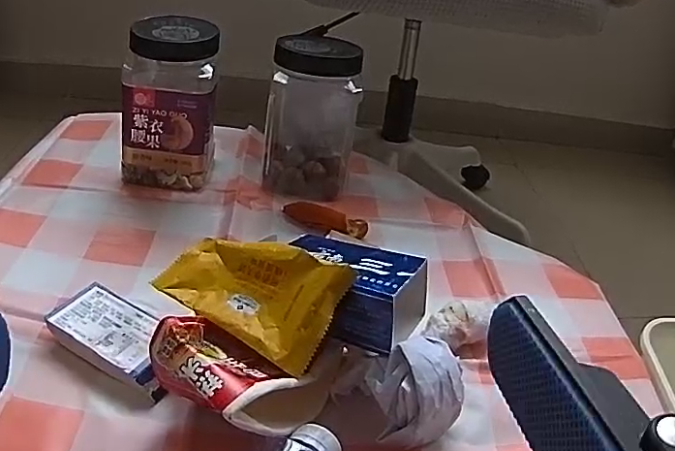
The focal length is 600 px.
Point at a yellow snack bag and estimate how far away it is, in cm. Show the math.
Pixel: (274, 296)
Endpoints: (226, 329), (282, 243)
Apparent size = √((282 − 226)² + (329 − 243)²) = 103 px
True size ≈ 6.7 cm
Depth = focal length × true size / apparent size = 600 × 6.7 / 103 = 39.0 cm
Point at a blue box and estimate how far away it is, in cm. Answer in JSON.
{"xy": [383, 308], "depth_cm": 34.4}
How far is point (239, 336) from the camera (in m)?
0.359
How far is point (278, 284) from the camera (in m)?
0.378
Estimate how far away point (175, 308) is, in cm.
46.6
